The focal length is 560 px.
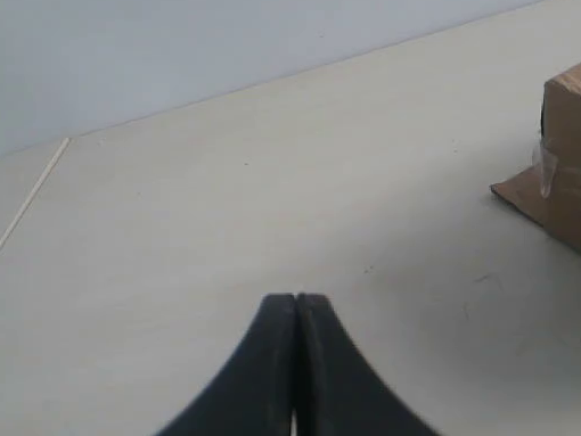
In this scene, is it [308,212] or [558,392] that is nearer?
[558,392]

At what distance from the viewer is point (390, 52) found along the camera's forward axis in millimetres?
622

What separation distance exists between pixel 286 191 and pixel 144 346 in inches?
6.60

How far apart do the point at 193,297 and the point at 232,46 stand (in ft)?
1.111

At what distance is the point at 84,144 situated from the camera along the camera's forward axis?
68.0cm

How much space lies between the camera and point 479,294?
12.89 inches

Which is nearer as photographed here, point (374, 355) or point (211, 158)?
point (374, 355)

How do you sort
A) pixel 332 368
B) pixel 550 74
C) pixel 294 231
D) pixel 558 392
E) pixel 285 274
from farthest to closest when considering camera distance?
pixel 550 74
pixel 294 231
pixel 285 274
pixel 558 392
pixel 332 368

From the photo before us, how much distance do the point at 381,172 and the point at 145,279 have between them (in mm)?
203

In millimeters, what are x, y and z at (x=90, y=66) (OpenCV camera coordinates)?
(-228, -173, 637)

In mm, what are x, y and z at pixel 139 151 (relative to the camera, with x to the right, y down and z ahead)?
(-166, -73, 618)

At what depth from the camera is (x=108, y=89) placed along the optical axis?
0.658 m

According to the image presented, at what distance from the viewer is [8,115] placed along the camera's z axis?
2.213ft

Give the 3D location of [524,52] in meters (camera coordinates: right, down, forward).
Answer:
(0.224, -0.158, 0.530)

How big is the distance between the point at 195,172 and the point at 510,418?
1.193ft

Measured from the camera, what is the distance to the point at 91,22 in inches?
23.75

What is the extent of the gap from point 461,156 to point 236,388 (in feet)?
1.270

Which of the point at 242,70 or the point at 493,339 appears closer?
the point at 493,339

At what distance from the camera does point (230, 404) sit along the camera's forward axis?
7.7 cm

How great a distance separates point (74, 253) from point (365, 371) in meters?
0.454

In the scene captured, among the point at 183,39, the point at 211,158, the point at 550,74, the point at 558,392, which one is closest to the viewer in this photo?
the point at 558,392

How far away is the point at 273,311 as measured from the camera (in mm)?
107

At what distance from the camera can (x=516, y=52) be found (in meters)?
0.535
